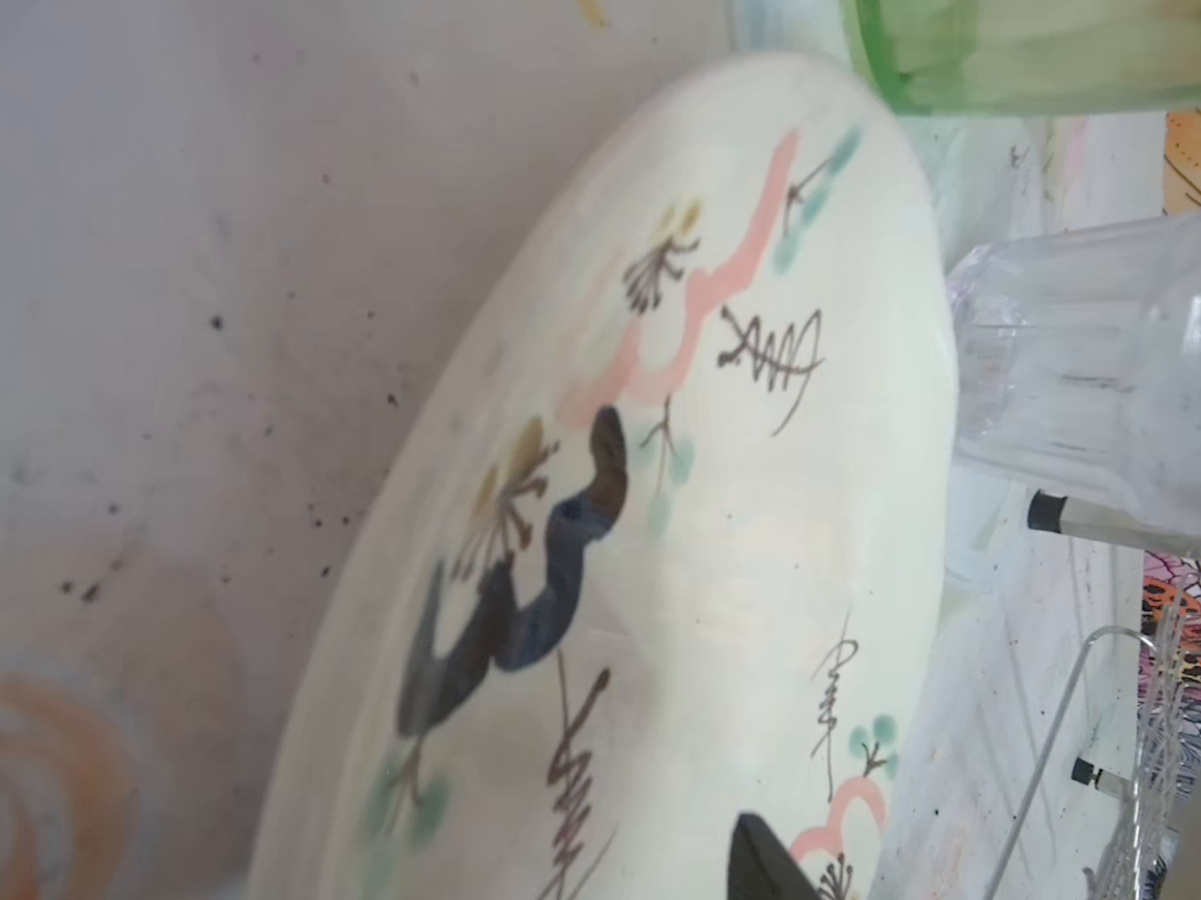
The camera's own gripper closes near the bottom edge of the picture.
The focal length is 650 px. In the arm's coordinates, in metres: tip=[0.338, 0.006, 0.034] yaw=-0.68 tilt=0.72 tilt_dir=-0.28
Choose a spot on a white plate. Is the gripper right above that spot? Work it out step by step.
White plate: at (663, 433)
Going straight down, the gripper lands at: (466, 775)
Error right in the image ≈ 0.029 m
Error up in the image ≈ 0.055 m
Image right, in the arm's axes = (cos(yaw), sin(yaw)) = (cos(-0.68), sin(-0.68)) = (0.778, -0.629)
Image up, in the arm's axes = (-sin(yaw), cos(yaw)) = (0.629, 0.778)
Move = error right × image right + error up × image up = 0.029 × (0.778, -0.629) + 0.055 × (0.629, 0.778) = (0.057, 0.025) m
New position = tip + move = (0.338, 0.006) + (0.057, 0.025) = (0.395, 0.031) m
Distance to move = √(0.057² + 0.025²) = 0.062 m
Lined up (within 0.02 m)? 0.062 ≥ 0.02, so no
